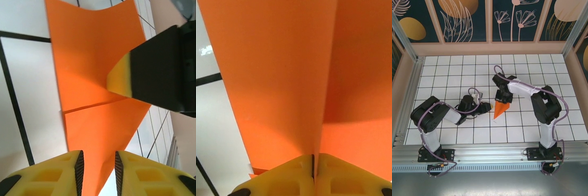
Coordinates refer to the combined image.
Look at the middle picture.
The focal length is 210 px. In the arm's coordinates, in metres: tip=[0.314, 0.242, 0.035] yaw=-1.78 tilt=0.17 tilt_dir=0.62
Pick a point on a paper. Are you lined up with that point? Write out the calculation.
Paper: at (273, 70)
Going straight down, the gripper lands at: (318, 140)
Error right in the image ~ -0.021 m
Error up in the image ~ 0.038 m
Image right, in the arm's axes = (cos(yaw), sin(yaw)) = (cos(-1.78), sin(-1.78)) = (-0.208, -0.978)
Image up, in the arm's axes = (-sin(yaw), cos(yaw)) = (0.978, -0.208)
Move = error right * image right + error up * image up = -0.021 * (-0.208, -0.978) + 0.038 * (0.978, -0.208) = (0.042, 0.013) m
Goal = tip + move = (0.314, 0.242) + (0.042, 0.013) = (0.356, 0.255) m
Distance to move = sqrt(0.042**2 + 0.013**2) = 0.044 m
Lined up (within 0.02 m)? 0.044 >= 0.02, so no
